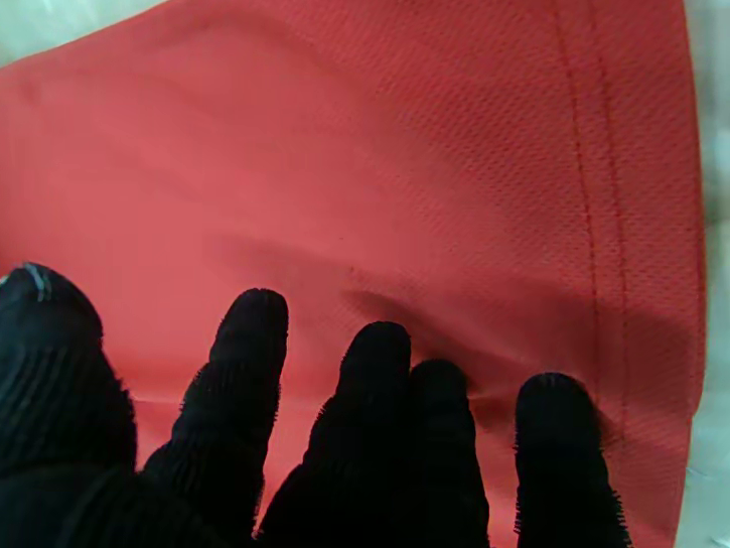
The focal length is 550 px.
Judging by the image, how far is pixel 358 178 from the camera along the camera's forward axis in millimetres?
144

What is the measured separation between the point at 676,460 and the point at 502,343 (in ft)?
0.15

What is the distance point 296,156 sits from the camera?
0.15 meters

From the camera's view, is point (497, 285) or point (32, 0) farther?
point (32, 0)

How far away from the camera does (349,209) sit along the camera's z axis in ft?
0.49

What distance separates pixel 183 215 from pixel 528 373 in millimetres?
121

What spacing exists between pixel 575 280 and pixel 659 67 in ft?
0.15

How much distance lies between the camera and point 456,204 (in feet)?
0.44

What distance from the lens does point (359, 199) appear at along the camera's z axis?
148mm

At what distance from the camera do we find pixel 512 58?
0.11 m

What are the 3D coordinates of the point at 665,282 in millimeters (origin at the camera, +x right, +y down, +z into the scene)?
(59, 1, 122)

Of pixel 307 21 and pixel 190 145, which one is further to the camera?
pixel 190 145

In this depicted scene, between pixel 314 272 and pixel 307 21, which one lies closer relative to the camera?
pixel 307 21

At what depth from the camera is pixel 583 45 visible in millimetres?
106

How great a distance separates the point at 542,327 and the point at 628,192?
0.04 meters

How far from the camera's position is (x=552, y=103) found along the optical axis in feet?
0.37

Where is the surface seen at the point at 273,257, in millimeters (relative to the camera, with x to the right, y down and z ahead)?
(-30, -5, 175)

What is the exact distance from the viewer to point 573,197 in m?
0.12

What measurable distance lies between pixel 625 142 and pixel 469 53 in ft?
0.11

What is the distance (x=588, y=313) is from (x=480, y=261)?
25 mm

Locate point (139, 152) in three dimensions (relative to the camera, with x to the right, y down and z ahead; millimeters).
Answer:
(-80, -43, 183)
